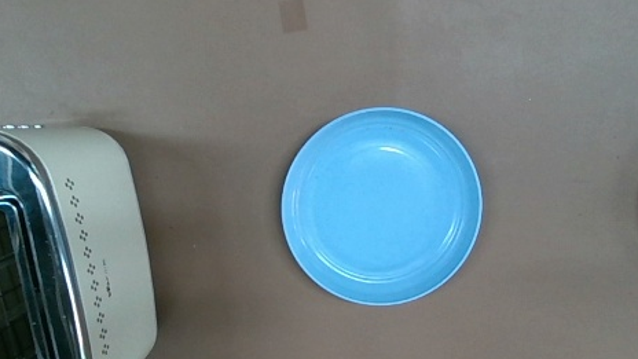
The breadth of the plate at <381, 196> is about 19.9 centimeters.
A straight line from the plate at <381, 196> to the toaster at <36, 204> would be 31.1 centimeters long.
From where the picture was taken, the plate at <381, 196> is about 54.0 centimeters away.
